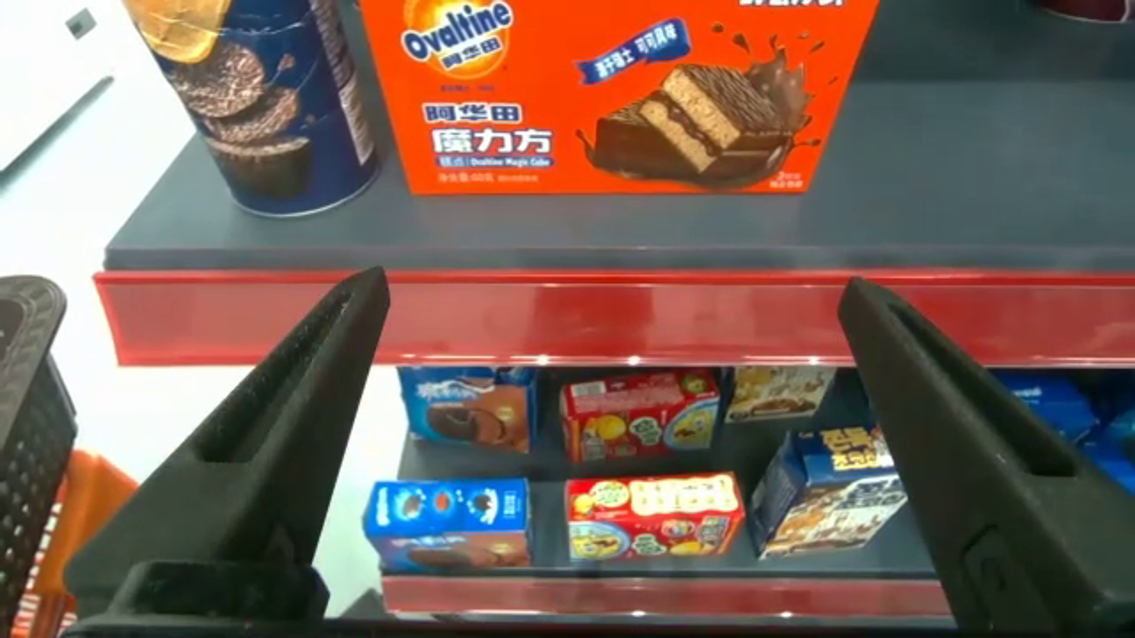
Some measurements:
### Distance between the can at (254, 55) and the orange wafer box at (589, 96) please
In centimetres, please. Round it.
About 12 cm

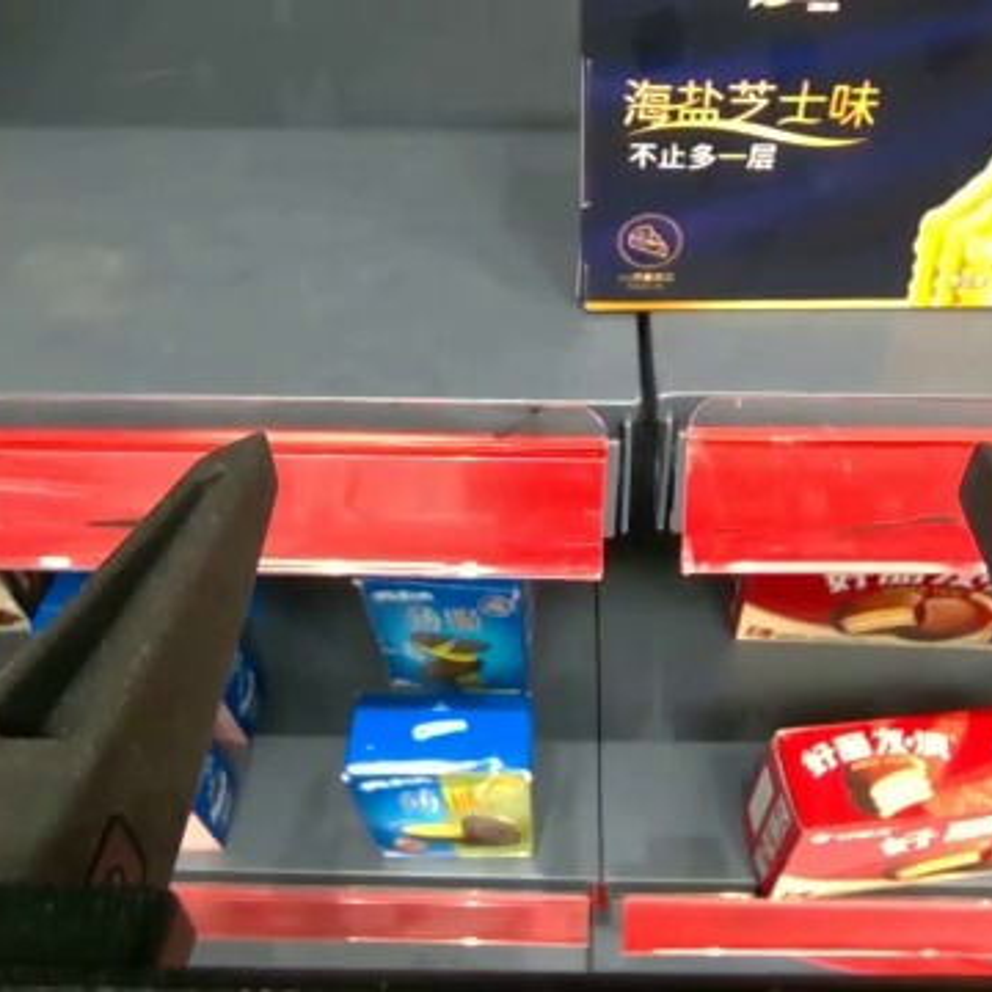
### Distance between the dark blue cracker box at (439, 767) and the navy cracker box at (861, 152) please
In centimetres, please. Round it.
About 36 cm

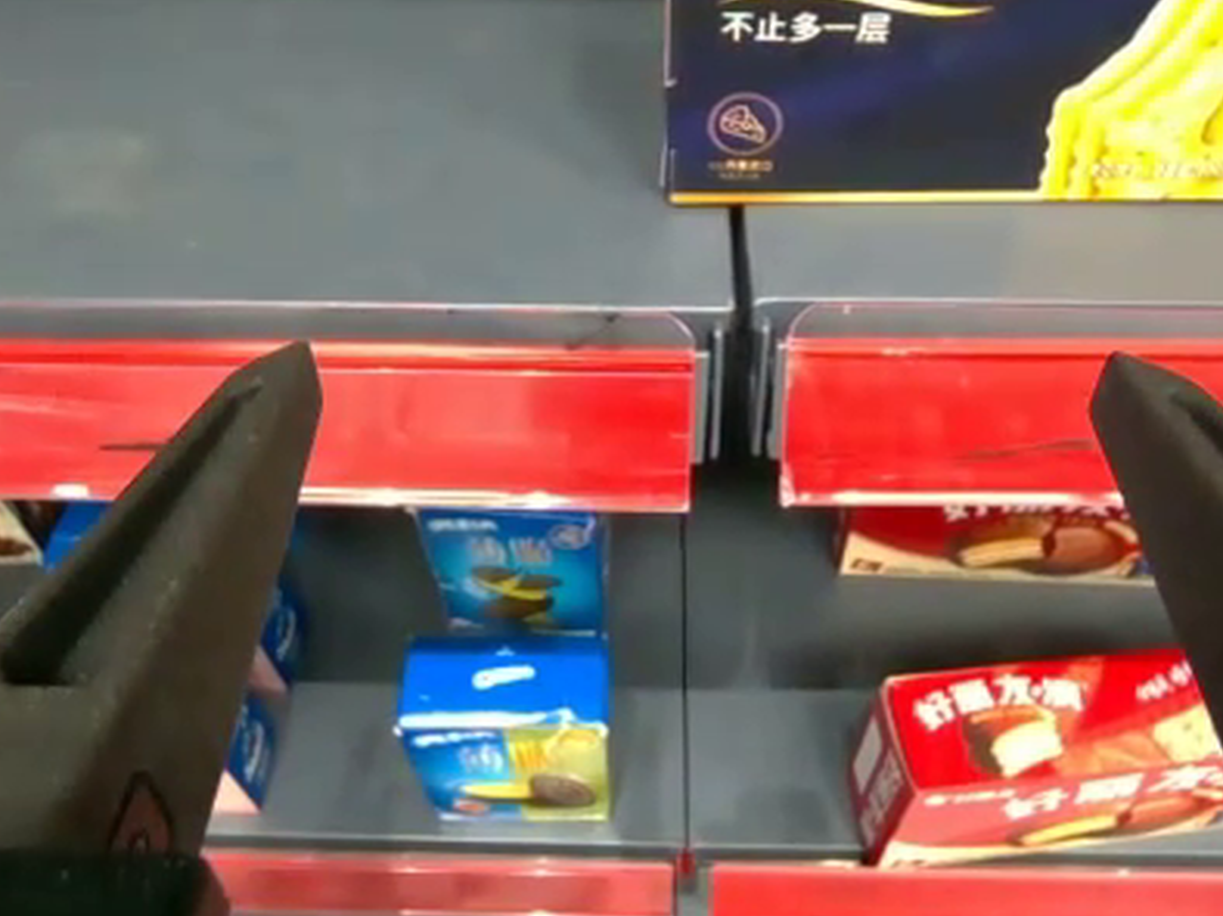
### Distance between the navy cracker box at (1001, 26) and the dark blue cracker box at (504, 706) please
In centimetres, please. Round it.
About 36 cm

